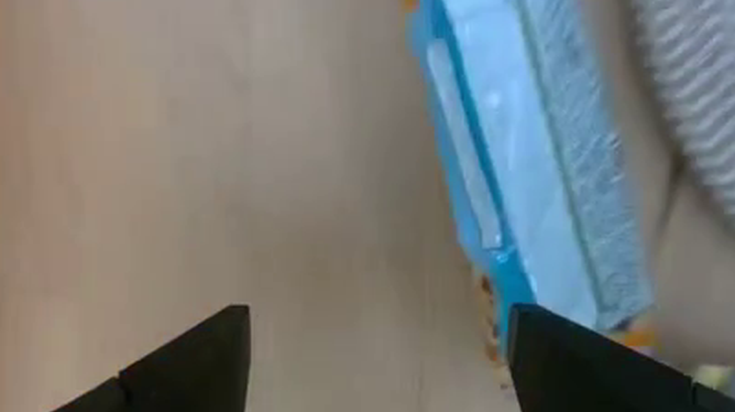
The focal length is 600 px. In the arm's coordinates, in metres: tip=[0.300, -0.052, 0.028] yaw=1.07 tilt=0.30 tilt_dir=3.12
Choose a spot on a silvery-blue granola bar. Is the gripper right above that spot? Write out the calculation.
Silvery-blue granola bar: pixel (523, 110)
Spot straight below the gripper: (372, 284)
Error right in the picture ≈ 0.034 m
Error up in the picture ≈ 0.042 m
Picture right, in the arm's axes = (cos(yaw), sin(yaw)) = (cos(1.07), sin(1.07)) = (0.480, 0.877)
Picture up, in the arm's axes = (-sin(yaw), cos(yaw)) = (-0.877, 0.480)
Move = error right * picture right + error up * picture up = 0.034 * (0.480, 0.877) + 0.042 * (-0.877, 0.480) = (-0.021, 0.050) m
New position = tip + move = (0.300, -0.052) + (-0.021, 0.050) = (0.279, -0.002) m
Length of the move = sqrt((-0.021)^2 + 0.050^2) = 0.054 m
Lined up (within 0.02 m)? 0.054 >= 0.02, so no
